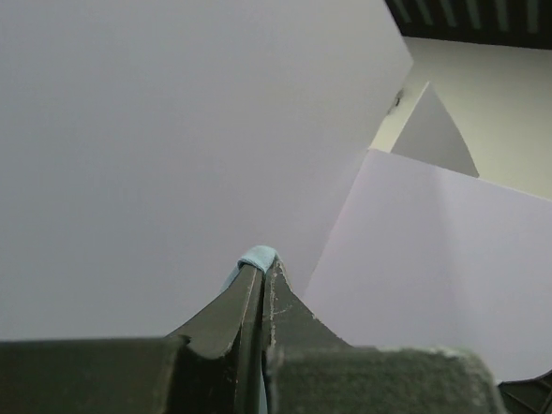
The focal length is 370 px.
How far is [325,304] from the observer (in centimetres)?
104.4

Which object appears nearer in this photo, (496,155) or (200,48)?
(200,48)

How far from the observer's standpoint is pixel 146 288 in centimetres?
66.1

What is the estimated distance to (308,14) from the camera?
0.676 m

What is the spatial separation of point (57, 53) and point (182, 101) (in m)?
0.179

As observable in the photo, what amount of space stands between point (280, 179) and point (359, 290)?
0.403m

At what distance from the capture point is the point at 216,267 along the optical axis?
77.3cm

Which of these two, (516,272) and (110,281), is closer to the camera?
(110,281)

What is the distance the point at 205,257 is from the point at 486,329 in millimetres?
634

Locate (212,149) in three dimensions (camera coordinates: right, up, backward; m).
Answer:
(-0.112, 0.101, -0.644)

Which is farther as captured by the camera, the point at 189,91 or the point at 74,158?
the point at 189,91

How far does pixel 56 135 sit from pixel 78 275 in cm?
21.8

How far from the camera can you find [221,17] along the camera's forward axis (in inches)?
21.77

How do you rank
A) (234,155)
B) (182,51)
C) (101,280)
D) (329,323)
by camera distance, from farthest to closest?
(329,323) → (234,155) → (101,280) → (182,51)

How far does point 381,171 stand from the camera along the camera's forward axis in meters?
1.008

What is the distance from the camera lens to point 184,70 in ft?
1.791

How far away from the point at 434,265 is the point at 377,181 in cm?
27.2

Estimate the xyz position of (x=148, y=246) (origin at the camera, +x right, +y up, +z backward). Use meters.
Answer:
(-0.218, -0.068, -0.629)

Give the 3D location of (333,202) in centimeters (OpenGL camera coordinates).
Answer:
(15.9, 1.2, -101.5)

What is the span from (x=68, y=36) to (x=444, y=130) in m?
1.199

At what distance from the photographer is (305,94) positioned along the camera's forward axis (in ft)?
2.500

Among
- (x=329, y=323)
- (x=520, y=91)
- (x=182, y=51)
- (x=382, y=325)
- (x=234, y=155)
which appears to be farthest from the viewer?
(x=520, y=91)

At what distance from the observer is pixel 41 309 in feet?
1.760
